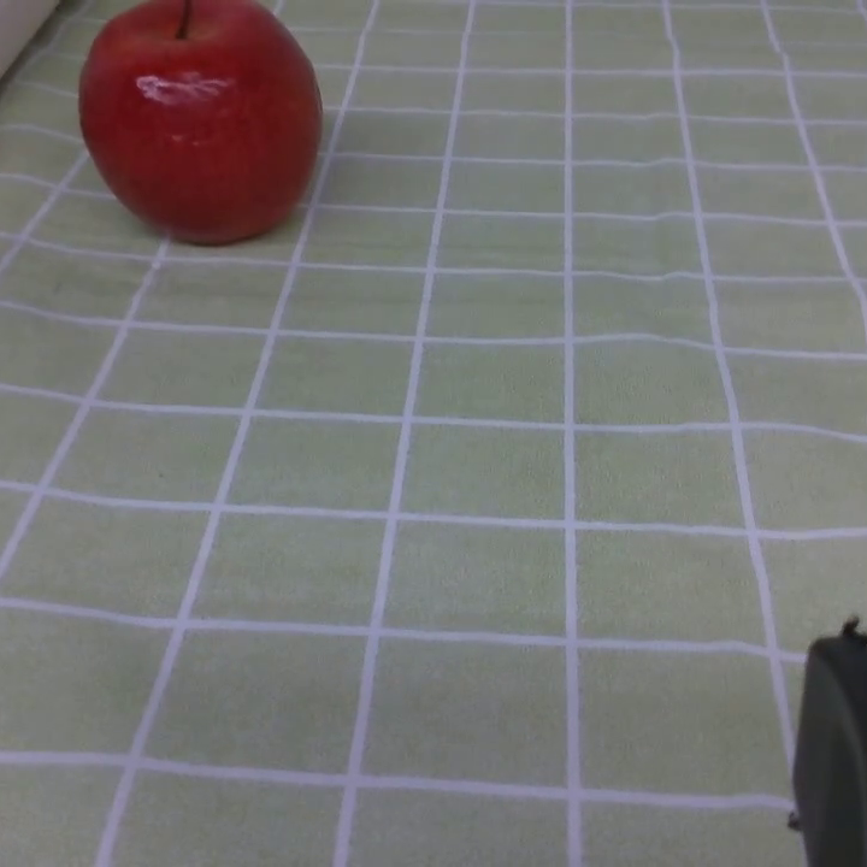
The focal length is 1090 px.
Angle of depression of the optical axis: 43°
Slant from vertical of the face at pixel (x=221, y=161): 6°
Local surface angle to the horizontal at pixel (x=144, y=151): 83°
